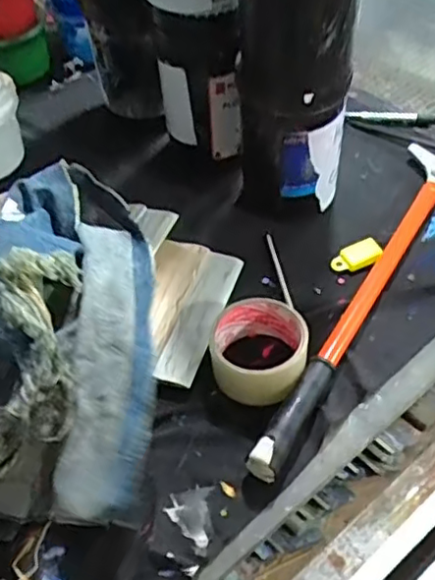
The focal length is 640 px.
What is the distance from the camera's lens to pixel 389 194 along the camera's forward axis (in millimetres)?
775

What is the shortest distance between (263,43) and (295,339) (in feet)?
0.881

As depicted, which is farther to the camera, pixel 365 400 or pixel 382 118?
pixel 382 118

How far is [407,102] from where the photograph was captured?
0.885 meters

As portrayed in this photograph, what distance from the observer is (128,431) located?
0.486 metres

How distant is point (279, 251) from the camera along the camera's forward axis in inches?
28.25

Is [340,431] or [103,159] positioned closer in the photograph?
[340,431]

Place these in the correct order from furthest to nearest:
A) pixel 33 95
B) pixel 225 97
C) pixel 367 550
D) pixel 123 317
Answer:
pixel 33 95, pixel 225 97, pixel 123 317, pixel 367 550

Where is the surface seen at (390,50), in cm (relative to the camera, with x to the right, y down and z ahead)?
(25.5, -34.5, 99.3)

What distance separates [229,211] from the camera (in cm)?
77.8

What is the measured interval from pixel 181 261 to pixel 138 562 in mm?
318

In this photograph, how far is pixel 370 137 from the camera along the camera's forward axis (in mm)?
835

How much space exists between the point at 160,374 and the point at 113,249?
12.2 centimetres

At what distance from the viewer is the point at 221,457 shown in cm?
54.3

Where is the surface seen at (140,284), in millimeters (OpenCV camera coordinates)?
(-69, -3, 587)

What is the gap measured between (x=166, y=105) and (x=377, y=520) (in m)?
0.522

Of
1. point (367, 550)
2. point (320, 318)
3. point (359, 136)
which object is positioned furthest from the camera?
point (359, 136)

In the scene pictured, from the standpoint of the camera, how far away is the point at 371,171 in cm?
78.9

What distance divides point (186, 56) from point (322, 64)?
6.94 inches

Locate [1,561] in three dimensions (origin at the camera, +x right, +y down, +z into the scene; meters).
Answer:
(-0.175, 0.220, 0.496)

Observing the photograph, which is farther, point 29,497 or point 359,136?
point 359,136

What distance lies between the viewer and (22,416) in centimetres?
46.1

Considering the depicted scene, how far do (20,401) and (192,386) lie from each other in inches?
6.86
